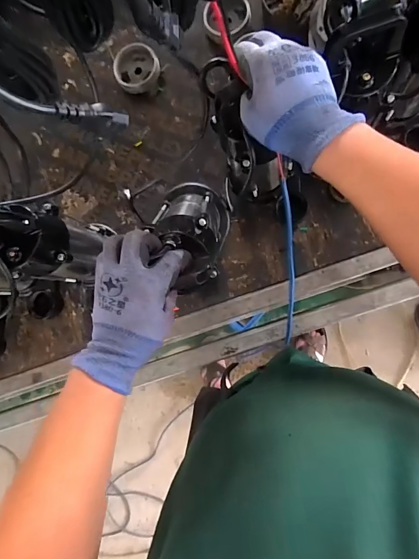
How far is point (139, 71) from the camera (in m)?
0.70
